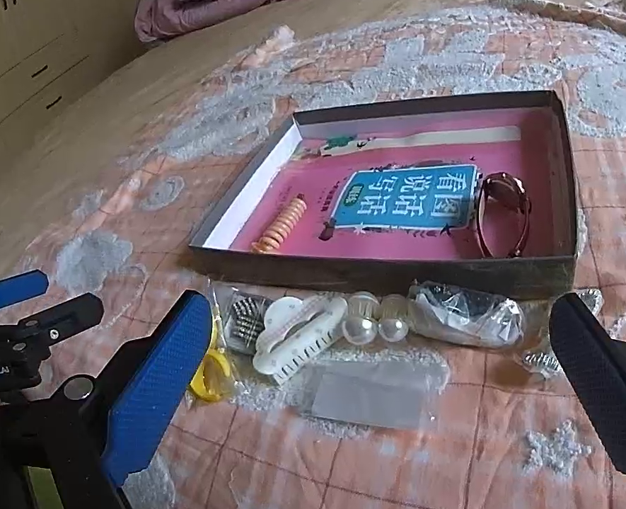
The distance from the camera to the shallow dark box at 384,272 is 29 cm.
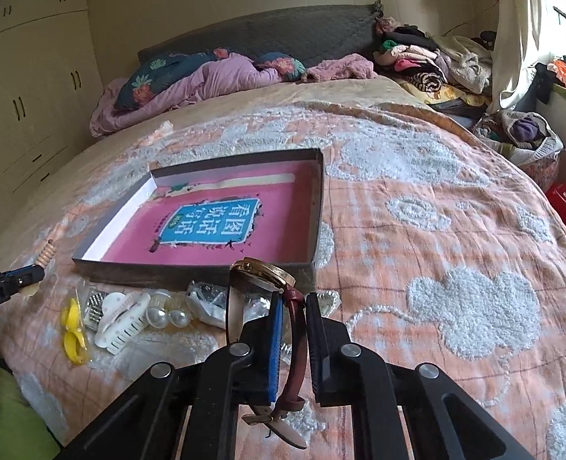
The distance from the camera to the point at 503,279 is 17 cm.
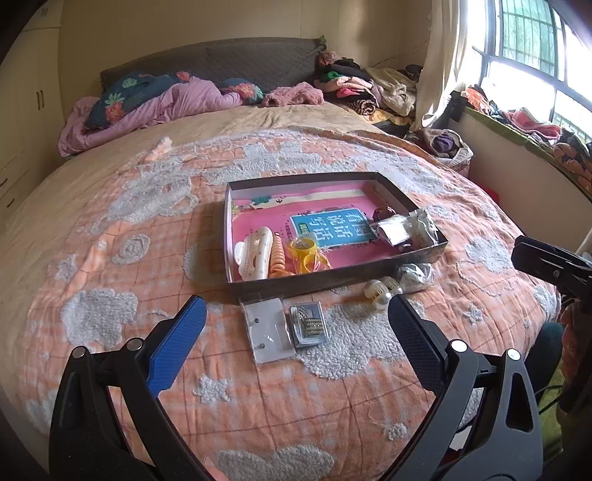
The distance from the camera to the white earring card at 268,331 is 21 cm.
